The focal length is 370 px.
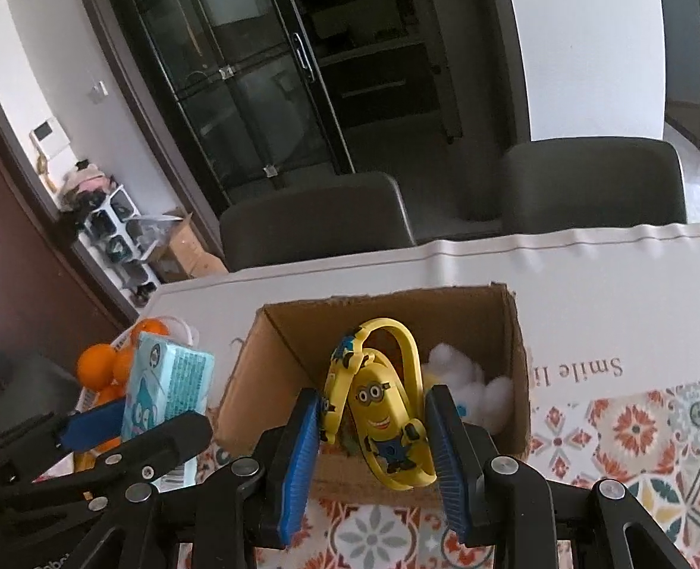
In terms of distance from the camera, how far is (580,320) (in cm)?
38.8

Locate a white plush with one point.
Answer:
[458, 380]

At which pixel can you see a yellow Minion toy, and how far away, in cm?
(381, 410), 10.5 cm

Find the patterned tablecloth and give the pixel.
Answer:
(693, 428)

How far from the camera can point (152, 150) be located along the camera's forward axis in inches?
57.38

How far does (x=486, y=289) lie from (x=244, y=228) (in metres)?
0.514

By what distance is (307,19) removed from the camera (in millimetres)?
2738

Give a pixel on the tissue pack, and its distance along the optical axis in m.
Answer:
(167, 389), 0.131 m

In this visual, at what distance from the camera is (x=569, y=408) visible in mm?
319

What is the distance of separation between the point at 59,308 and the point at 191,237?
0.892 m

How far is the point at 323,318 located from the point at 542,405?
9.73 inches

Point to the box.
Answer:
[513, 344]

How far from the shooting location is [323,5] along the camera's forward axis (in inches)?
103.14

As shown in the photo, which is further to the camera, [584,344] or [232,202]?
[232,202]

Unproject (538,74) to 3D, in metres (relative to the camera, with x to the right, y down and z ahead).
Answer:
(0.626, -0.727, 0.980)

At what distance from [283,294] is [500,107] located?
4.091 ft

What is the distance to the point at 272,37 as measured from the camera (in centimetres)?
115.4

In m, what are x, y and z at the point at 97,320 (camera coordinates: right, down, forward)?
(-1.496, 0.190, 1.783)

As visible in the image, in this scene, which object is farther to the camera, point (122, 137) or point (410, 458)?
point (122, 137)

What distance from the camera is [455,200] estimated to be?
1880 millimetres

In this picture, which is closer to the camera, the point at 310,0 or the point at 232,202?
the point at 232,202

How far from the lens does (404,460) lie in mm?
105
